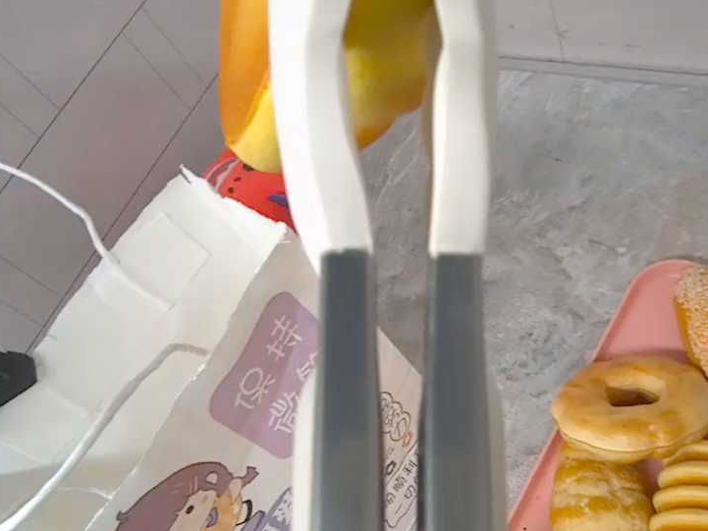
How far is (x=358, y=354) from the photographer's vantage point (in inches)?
2.95

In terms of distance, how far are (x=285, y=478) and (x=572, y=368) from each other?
0.25 metres

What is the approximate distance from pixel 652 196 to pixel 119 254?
0.43m

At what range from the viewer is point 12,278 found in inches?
30.12

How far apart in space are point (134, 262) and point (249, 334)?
0.379ft

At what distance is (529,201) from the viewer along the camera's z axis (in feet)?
2.02

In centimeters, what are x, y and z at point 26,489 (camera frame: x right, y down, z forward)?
(-18.7, 12.2, 38.7)

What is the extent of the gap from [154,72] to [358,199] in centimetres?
81.7

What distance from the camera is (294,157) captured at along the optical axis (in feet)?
0.30

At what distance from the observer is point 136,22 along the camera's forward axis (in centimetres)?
81.0

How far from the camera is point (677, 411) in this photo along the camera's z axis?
400 mm

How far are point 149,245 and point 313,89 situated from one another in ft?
1.14

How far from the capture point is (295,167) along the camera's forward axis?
91mm

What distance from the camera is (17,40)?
726 millimetres

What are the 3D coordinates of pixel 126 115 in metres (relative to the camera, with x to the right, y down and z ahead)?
(-0.268, -0.162, 0.826)

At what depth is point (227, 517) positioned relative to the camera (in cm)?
36.1

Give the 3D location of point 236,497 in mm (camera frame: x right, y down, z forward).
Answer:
(-64, 121, 363)
